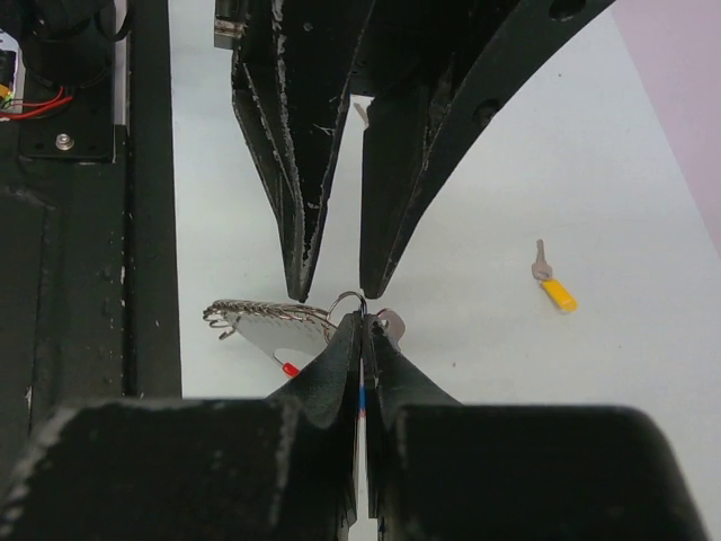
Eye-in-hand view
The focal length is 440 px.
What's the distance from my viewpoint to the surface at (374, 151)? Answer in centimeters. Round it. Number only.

16

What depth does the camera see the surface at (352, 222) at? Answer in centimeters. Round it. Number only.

45

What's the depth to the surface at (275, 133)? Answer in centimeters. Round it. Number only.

14

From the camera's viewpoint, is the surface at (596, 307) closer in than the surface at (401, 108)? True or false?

false

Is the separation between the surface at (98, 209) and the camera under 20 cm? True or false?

false

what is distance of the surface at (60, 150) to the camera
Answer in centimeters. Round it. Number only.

38

